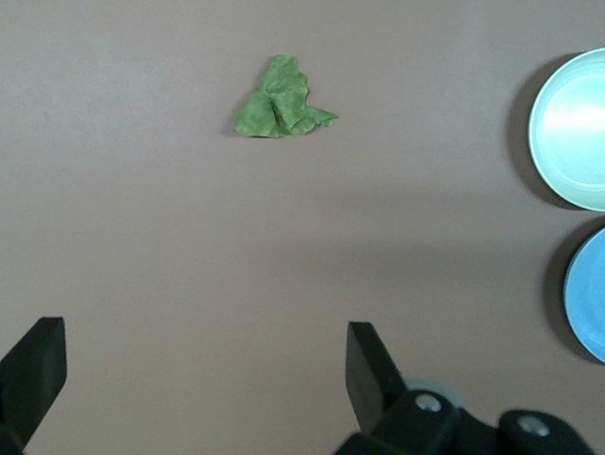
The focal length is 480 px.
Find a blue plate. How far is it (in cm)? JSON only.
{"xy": [598, 294], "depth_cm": 58.8}
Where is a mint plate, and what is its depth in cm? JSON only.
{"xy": [585, 126], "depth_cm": 58.2}
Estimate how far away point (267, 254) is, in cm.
60.4
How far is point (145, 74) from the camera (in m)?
0.599
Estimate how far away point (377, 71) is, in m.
0.595
